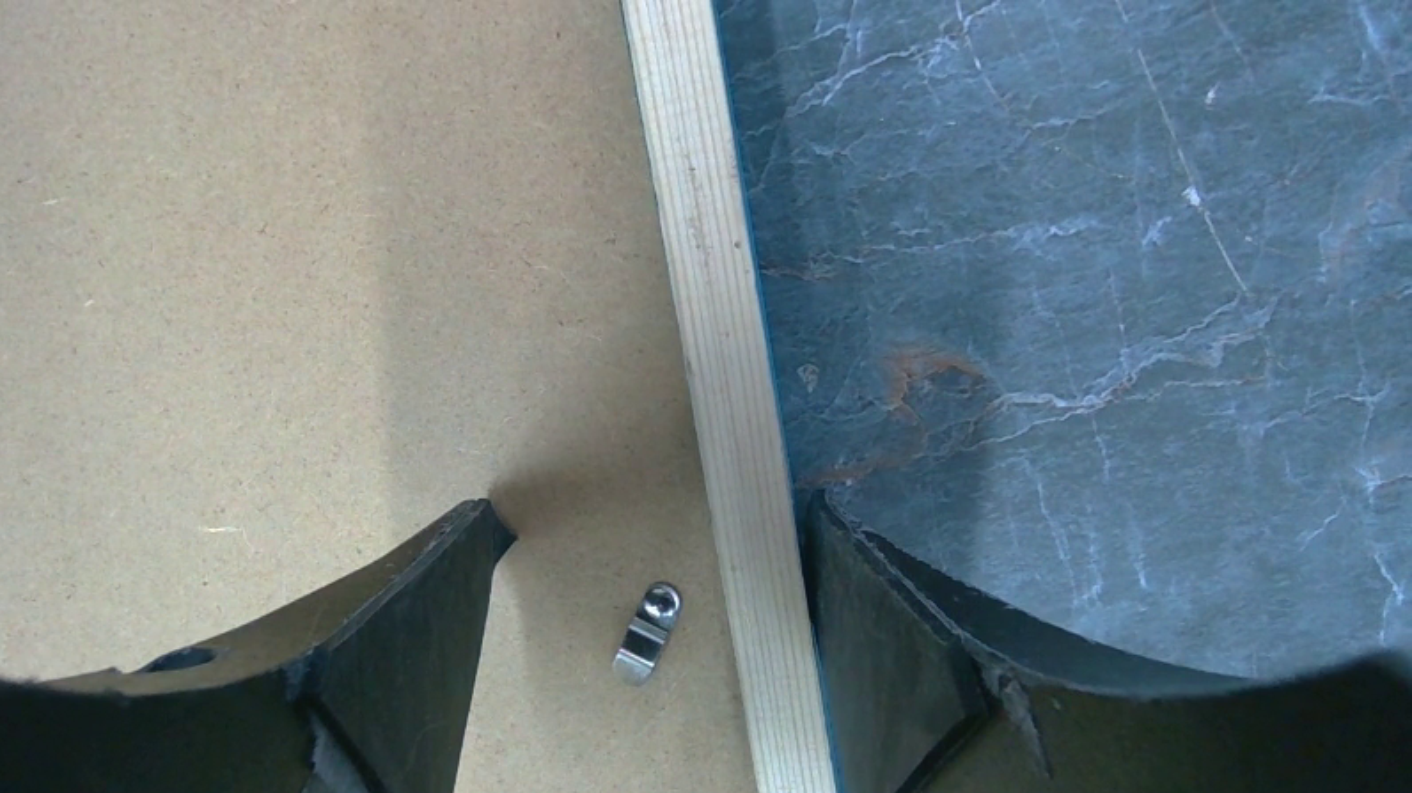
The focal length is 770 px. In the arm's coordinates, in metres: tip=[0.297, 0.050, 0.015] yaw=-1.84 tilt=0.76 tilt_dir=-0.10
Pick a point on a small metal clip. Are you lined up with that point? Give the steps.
Small metal clip: at (648, 632)
Where the gripper would land if lowered straight down: (650, 511)
Offset right in the image: about 0.000 m
Offset up in the image: about -0.025 m
Image right, in the arm's axes = (cos(yaw), sin(yaw)) = (cos(-1.84), sin(-1.84)) = (-0.266, -0.964)
Image up, in the arm's axes = (-sin(yaw), cos(yaw)) = (0.964, -0.266)
Move = offset right * image right + offset up * image up = 0.000 * (-0.266, -0.964) + (-0.025) * (0.964, -0.266) = (-0.024, 0.007) m
Target = tip + move = (0.297, 0.050) + (-0.024, 0.007) = (0.273, 0.057) m
Length of the move = sqrt((-0.024)^2 + 0.007^2) = 0.025 m
Lined up (within 0.02 m)? 0.025 >= 0.02, so no
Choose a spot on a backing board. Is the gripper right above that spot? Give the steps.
Backing board: at (263, 266)
Where the gripper would land if lowered straight down: (650, 511)
Offset right in the image: about -0.077 m
Offset up in the image: about 0.049 m
Image right, in the arm's axes = (cos(yaw), sin(yaw)) = (cos(-1.84), sin(-1.84)) = (-0.266, -0.964)
Image up, in the arm's axes = (-sin(yaw), cos(yaw)) = (0.964, -0.266)
Move = offset right * image right + offset up * image up = -0.077 * (-0.266, -0.964) + 0.049 * (0.964, -0.266) = (0.068, 0.061) m
Target = tip + move = (0.297, 0.050) + (0.068, 0.061) = (0.365, 0.111) m
Length of the move = sqrt(0.068^2 + 0.061^2) = 0.091 m
Lined up (within 0.02 m)? 0.091 >= 0.02, so no
